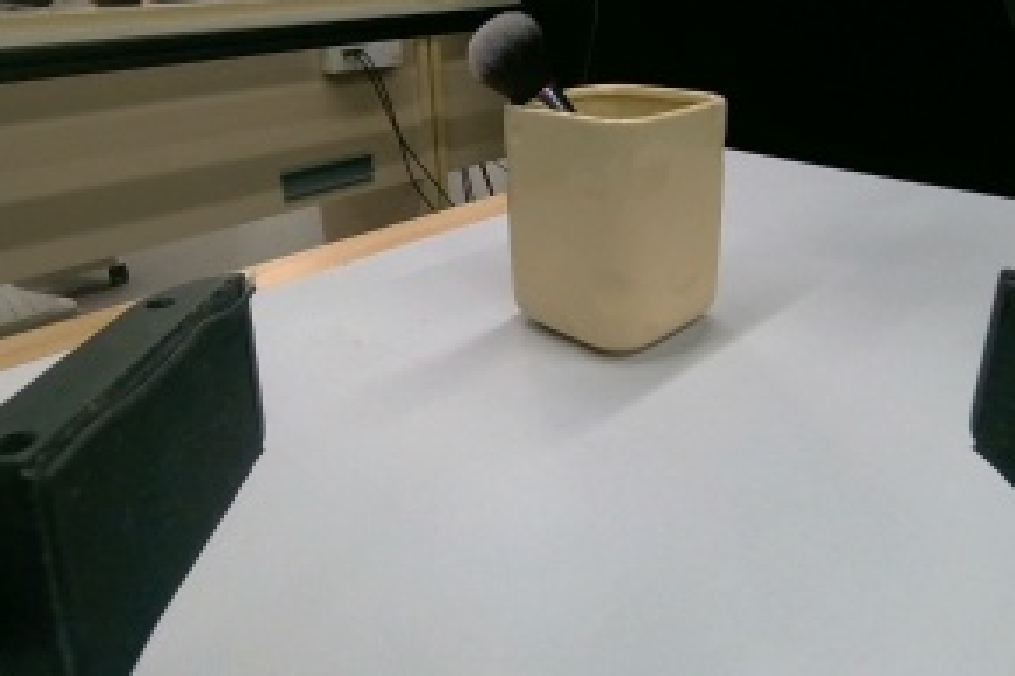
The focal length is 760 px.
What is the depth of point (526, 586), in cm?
22.1
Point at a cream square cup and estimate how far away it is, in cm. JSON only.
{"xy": [617, 162], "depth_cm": 31.0}
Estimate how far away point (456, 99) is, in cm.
172.2
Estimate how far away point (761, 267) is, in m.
0.44
